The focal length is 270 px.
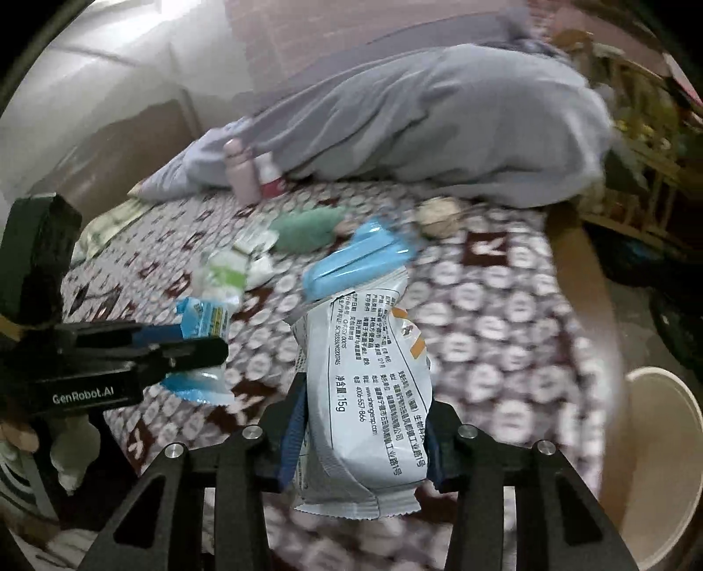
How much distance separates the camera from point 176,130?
1.319 metres

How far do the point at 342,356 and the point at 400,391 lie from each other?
27mm

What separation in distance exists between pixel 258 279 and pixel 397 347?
25.8 cm

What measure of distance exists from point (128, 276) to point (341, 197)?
550mm

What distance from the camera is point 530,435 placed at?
0.123m

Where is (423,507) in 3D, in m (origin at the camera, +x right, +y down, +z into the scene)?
(0.039, 0.111, 0.121)

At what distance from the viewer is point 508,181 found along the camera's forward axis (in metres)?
0.252

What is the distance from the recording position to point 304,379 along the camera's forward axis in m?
0.108

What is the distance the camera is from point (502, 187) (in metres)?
0.257

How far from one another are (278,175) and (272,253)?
23.6cm

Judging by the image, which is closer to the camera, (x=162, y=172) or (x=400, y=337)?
(x=400, y=337)

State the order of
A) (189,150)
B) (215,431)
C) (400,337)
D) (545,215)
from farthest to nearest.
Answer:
(189,150) > (545,215) > (215,431) > (400,337)

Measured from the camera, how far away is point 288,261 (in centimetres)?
35.5

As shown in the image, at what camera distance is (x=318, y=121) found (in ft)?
1.273

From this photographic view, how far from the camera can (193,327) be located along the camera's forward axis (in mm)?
149

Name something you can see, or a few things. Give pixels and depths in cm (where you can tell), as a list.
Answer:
- pale round bin (664,448)
- white snack bag (365,395): 9.5 cm

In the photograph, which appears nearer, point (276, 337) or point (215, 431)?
point (215, 431)

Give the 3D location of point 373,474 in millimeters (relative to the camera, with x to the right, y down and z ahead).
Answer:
(6, 53, 77)
